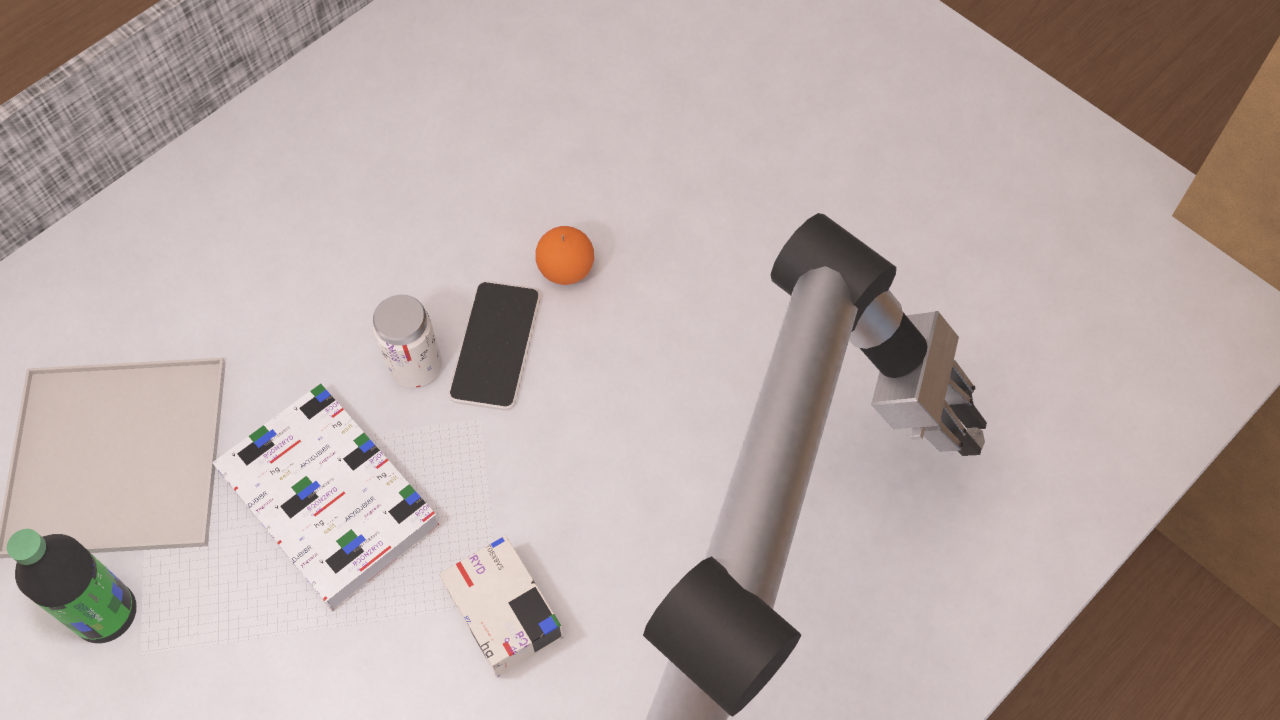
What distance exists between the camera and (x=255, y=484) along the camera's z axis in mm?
1425

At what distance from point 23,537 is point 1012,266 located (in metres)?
1.091

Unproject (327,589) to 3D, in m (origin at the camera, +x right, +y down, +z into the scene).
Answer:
(-0.317, 0.233, 1.370)

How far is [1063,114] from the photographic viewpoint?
5.526 ft

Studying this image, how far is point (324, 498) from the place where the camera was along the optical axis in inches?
55.77

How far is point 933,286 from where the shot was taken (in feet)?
5.149

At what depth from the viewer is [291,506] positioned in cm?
141.3

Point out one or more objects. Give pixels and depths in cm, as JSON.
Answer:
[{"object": "tray", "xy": [116, 454], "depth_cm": 147.7}, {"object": "bottle", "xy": [72, 585], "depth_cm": 126.1}]

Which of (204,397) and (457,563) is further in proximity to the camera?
(204,397)

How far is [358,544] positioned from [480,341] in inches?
10.87

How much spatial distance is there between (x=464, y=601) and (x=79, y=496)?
0.450 metres

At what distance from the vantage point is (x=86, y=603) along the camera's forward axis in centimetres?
129.6

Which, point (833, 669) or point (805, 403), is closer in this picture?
point (805, 403)

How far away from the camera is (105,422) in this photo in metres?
1.495

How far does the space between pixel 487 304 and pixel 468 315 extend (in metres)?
0.026

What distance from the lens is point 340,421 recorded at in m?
1.458

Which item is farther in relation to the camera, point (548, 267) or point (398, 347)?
point (548, 267)

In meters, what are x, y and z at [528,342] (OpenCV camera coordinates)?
(-0.127, -0.020, 1.532)
